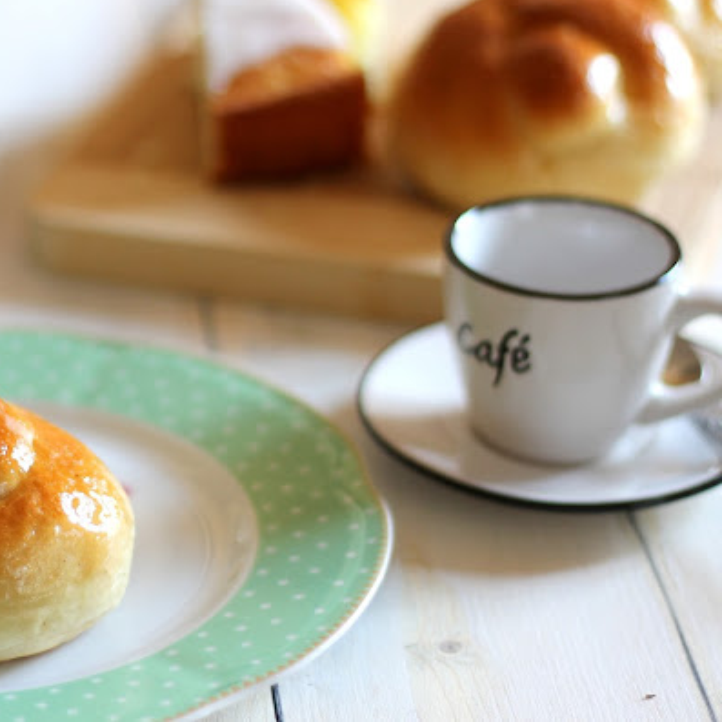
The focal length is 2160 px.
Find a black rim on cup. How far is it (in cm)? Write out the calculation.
Pixel: (570, 202)
Opposite edges: (444, 239), (681, 253)
Span in the image = sqrt((681 - 444)**2 + (253 - 239)**2) = 237 px
Physical span ~ 6.4 cm
Distance = focal length * physical span / span in the image = 2160 * 6.4 / 237 = 58.3 cm
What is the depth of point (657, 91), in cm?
69.9
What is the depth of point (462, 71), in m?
0.713
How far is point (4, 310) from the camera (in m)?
0.709
